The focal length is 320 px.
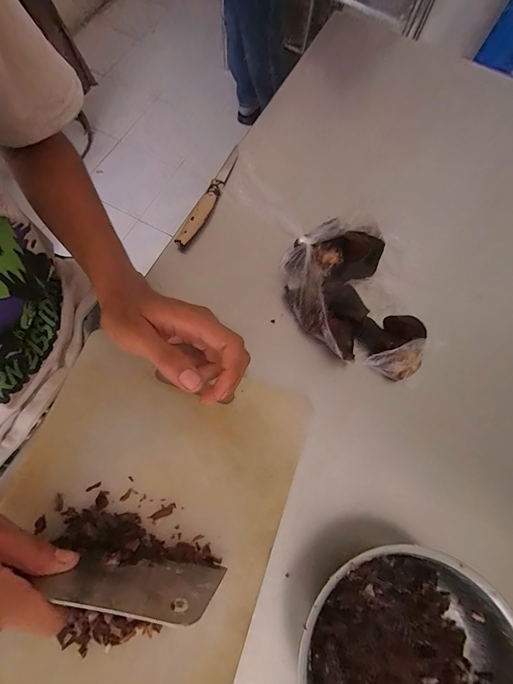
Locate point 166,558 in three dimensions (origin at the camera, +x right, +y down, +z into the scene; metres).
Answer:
(-0.072, 0.174, 0.255)

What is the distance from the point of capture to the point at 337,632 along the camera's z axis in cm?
23.8

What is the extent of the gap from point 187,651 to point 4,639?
13.7 cm

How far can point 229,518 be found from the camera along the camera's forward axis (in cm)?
26.9

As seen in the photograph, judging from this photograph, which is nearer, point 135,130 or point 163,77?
point 135,130

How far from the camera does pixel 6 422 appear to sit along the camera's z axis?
35.0cm

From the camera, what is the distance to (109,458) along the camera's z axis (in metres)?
0.279

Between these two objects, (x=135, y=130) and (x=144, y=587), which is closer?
(x=144, y=587)

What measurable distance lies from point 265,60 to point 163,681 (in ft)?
4.900

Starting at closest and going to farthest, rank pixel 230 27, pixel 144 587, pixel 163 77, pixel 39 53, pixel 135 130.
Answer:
pixel 144 587 → pixel 39 53 → pixel 230 27 → pixel 135 130 → pixel 163 77

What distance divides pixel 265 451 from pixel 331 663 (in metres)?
0.157

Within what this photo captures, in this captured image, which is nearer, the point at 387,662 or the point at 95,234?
the point at 387,662

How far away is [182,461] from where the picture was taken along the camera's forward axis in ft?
0.928

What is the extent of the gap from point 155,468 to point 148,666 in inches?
5.53

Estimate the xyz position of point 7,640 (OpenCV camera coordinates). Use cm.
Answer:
(-18.6, 22.3, 23.7)

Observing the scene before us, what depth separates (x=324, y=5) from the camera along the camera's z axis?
994mm

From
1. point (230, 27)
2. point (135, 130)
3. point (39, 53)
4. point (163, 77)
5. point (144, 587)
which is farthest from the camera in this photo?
point (163, 77)

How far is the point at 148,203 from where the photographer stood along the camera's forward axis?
1.344 m

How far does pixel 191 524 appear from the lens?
0.885ft

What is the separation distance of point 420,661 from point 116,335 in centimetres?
33.0

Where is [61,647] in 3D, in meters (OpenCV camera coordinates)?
(-0.148, 0.233, 0.241)

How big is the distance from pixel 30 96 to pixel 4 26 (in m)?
0.045

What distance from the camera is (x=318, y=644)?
0.780ft
